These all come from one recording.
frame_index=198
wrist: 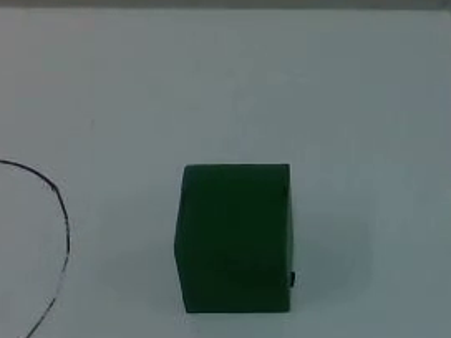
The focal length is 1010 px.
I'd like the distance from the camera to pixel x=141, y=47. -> 624 millimetres, roughly.
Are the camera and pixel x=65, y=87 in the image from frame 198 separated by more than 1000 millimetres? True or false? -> false
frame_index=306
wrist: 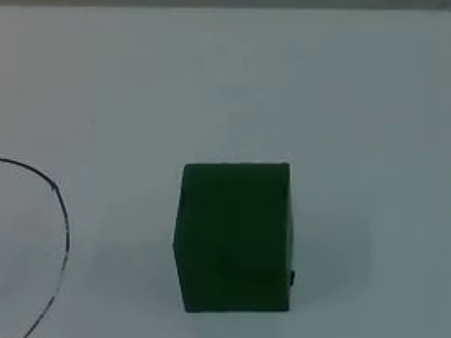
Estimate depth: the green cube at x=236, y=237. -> Looks like 439 millimetres.
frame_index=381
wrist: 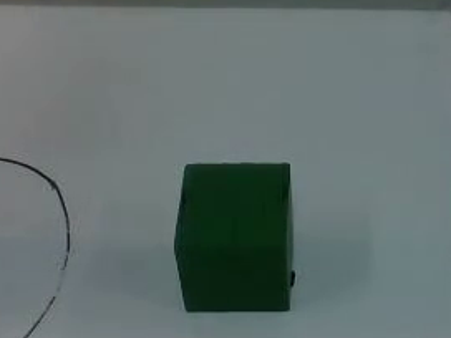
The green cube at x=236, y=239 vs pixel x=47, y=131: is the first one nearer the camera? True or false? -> true
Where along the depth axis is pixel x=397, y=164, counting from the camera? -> That's 530 millimetres.
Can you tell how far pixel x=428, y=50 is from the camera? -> Its depth is about 595 millimetres.
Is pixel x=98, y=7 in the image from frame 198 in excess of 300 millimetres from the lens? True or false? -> true
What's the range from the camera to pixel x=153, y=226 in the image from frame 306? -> 517 millimetres or so.
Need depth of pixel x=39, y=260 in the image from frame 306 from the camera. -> Around 508 millimetres.
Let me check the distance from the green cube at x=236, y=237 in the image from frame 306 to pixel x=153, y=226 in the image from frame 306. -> approx 88 millimetres
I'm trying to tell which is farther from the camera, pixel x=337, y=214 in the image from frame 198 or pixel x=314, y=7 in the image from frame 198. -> Pixel x=314, y=7 in the image from frame 198 is the farther one.
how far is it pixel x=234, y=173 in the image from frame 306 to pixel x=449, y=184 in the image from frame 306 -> Around 122 millimetres, point to point.
